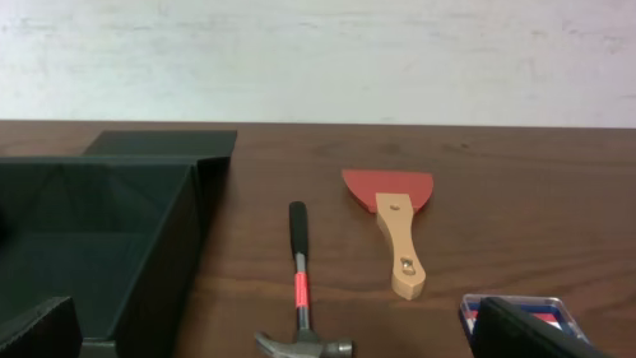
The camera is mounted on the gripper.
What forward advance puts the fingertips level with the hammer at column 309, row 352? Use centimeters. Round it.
About 13 centimeters.
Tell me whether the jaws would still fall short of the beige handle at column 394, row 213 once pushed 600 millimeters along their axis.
no
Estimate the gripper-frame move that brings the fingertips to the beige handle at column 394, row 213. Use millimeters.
Go 111 millimeters right, 116 millimeters down and 266 millimeters forward.
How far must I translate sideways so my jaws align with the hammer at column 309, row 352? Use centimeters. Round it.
Looks like 2 centimeters right.
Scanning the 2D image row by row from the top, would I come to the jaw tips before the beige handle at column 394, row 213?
No.
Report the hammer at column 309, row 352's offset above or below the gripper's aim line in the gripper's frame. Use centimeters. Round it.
The up/down move of the end effector in its own frame that lines it up with the hammer at column 309, row 352 is 15 centimeters down.
